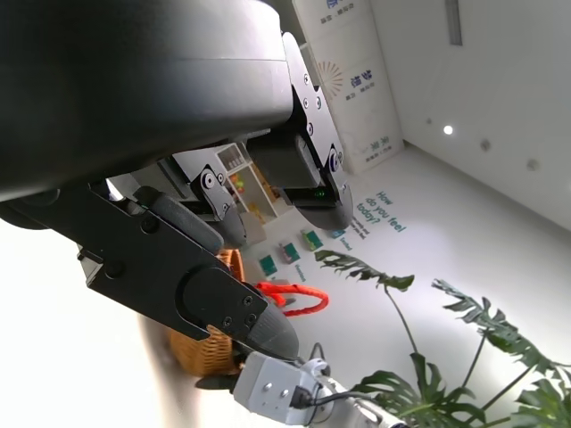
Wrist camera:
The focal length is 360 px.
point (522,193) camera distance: 289.5 cm
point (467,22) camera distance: 243.7 cm
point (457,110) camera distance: 305.2 cm
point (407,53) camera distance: 324.9 cm
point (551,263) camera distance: 255.8 cm
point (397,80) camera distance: 365.0 cm
